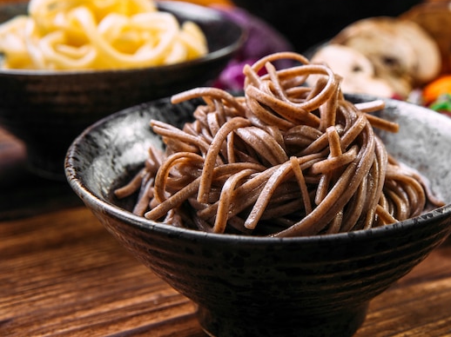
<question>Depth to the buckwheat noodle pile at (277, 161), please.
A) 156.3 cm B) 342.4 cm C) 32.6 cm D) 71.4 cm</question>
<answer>C) 32.6 cm</answer>
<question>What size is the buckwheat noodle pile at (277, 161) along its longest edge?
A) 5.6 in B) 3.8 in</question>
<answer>B) 3.8 in</answer>
